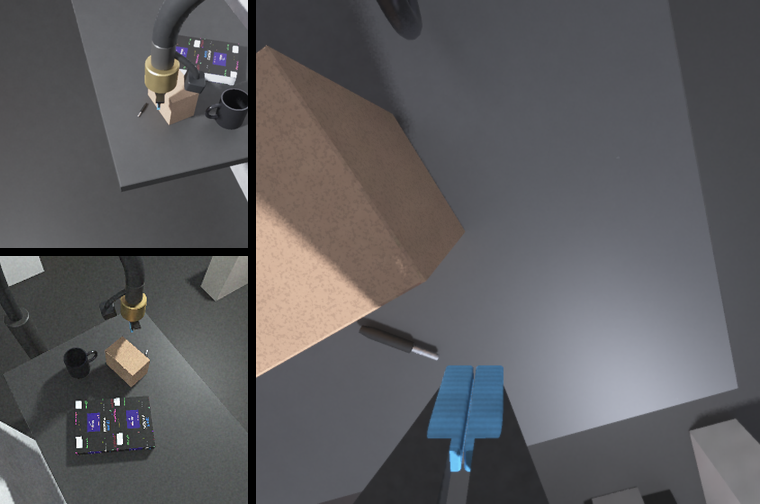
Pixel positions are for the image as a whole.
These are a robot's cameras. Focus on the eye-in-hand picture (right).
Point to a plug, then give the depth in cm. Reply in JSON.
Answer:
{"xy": [395, 341], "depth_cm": 18.9}

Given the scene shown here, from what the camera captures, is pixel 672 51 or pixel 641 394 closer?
pixel 672 51

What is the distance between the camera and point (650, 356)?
19.8cm

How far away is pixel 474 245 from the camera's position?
0.181m

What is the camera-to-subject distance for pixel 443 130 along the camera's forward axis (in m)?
0.165

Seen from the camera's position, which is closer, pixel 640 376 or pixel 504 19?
pixel 504 19

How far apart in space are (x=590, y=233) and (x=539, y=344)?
7.9cm

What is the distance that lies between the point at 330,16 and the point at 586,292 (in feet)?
0.668

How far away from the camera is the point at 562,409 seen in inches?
8.22

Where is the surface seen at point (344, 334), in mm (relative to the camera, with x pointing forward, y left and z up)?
(195, 106, -53)

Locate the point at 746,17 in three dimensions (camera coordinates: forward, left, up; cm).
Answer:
(93.5, -73.8, 72.7)

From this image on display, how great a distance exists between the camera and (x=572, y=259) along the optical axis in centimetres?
18.3

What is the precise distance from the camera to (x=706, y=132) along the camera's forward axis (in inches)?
39.99

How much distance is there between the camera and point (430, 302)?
0.622 feet

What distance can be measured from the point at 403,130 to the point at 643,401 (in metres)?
0.230

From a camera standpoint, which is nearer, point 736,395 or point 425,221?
point 425,221

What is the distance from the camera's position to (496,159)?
0.169 m

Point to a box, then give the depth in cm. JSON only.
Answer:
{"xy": [334, 210], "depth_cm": 8.7}

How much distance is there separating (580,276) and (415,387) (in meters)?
0.133
